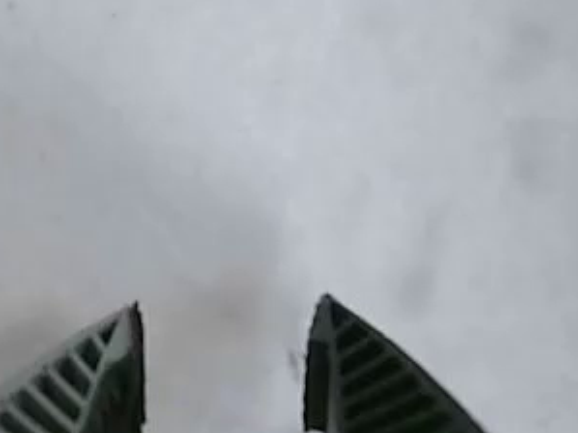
The camera is separated from the surface at x=232, y=39 by 6.6 inches.
In the comparison between the surface at x=571, y=321 and the surface at x=339, y=317, the closer to the camera is the surface at x=339, y=317.
From the viewpoint of this photo, the surface at x=194, y=240 is 6.7 inches away.
The range from the camera to the surface at x=455, y=180 is 6.9 inches.
As far as I can tell, the surface at x=300, y=273 is 6.8 inches from the camera.
As far as I can tell, the surface at x=401, y=29 is 6.8 inches from the camera.
The Euclidean distance from the surface at x=401, y=29 to the surface at x=339, y=317 measures 2.8 inches.
